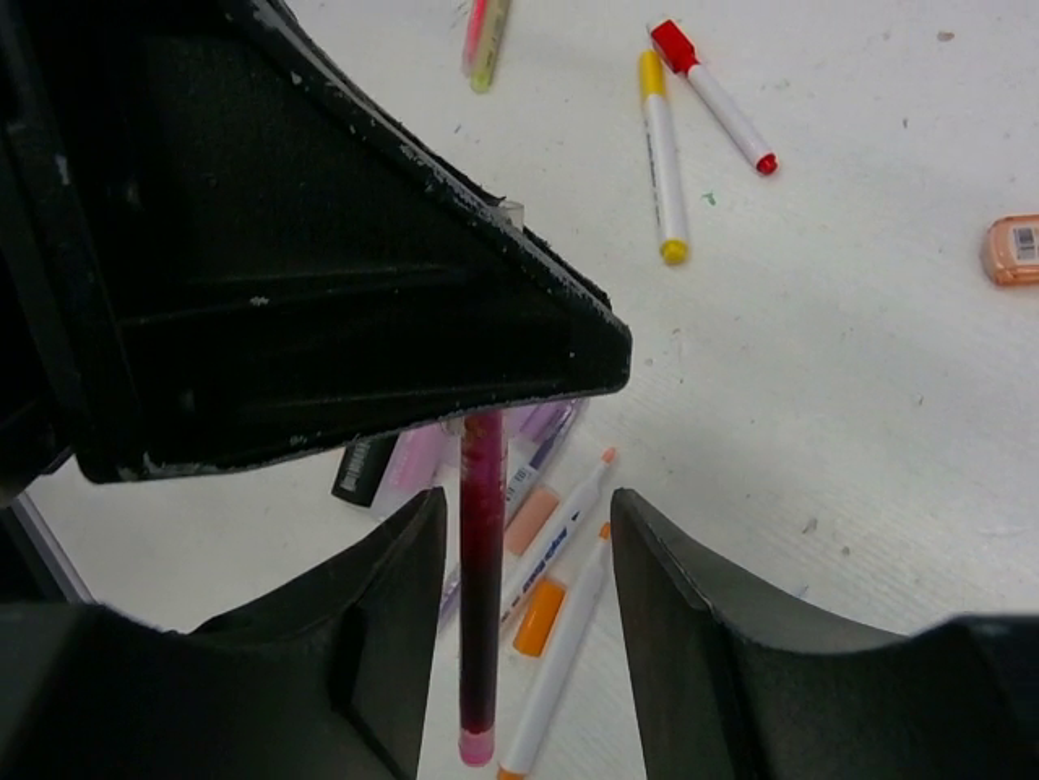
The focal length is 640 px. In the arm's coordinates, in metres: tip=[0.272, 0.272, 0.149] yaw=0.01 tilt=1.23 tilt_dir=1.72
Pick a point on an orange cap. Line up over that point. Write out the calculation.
Orange cap: pixel (546, 600)
Spot straight below the gripper: (526, 476)
Offset right in the picture ≈ -0.041 m, ignoring height (the point only appears right of the landing spot because of the viewpoint)
Offset up in the picture ≈ -0.025 m
Picture right, in the arm's axes = (cos(yaw), sin(yaw)) = (cos(0.01), sin(0.01)) = (1.000, 0.010)
Picture up, in the arm's axes = (-sin(yaw), cos(yaw)) = (-0.010, 1.000)
Move = offset right * picture right + offset up * picture up = -0.041 * (1.000, 0.010) + (-0.025) * (-0.010, 1.000) = (-0.041, -0.025) m
Goal = tip + move = (0.272, 0.272) + (-0.041, -0.025) = (0.231, 0.247) m
Length of the move = sqrt((-0.041)^2 + (-0.025)^2) = 0.048 m
Lined up to begin with (within 0.02 m)? 0.048 >= 0.02, so no
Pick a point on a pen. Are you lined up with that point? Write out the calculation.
Pen: pixel (672, 44)
Spot straight below the gripper: (526, 476)
Offset right in the picture ≈ 0.032 m
Offset up in the picture ≈ 0.246 m
Picture right, in the arm's axes = (cos(yaw), sin(yaw)) = (cos(0.01), sin(0.01)) = (1.000, 0.010)
Picture up, in the arm's axes = (-sin(yaw), cos(yaw)) = (-0.010, 1.000)
Move = offset right * picture right + offset up * picture up = 0.032 * (1.000, 0.010) + 0.246 * (-0.010, 1.000) = (0.030, 0.246) m
Goal = tip + move = (0.272, 0.272) + (0.030, 0.246) = (0.302, 0.518) m
Length of the move = sqrt(0.030^2 + 0.246^2) = 0.248 m
Lined up (within 0.02 m)? 0.248 >= 0.02, so no
